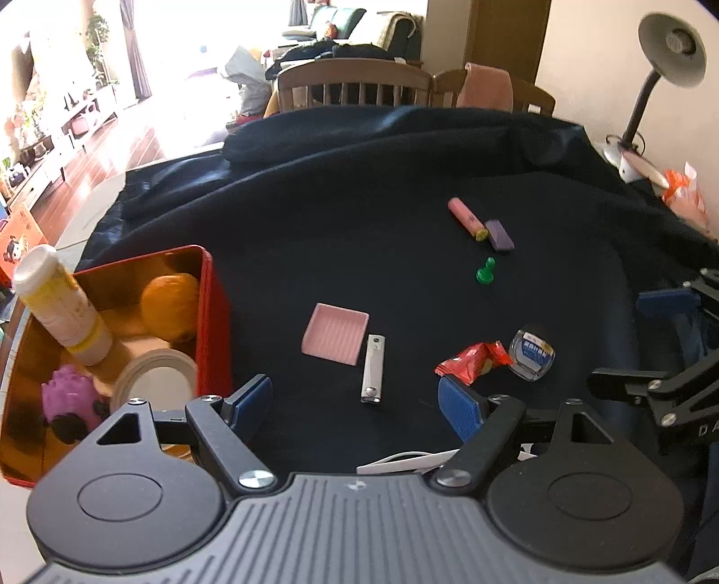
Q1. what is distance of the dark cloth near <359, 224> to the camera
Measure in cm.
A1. Roughly 34.4 cm.

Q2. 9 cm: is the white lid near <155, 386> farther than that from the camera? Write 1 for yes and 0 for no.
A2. 1

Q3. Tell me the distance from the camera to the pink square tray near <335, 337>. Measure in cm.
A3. 25.7 cm from the camera.

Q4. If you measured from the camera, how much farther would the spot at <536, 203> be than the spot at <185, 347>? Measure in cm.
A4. Estimated 13.7 cm.

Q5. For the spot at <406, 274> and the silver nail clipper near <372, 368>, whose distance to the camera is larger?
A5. The spot at <406, 274> is further away.

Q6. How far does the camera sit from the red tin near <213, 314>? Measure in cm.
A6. 21.9 cm, roughly.

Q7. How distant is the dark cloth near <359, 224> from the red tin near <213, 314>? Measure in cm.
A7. Somewhere around 18.5 cm.

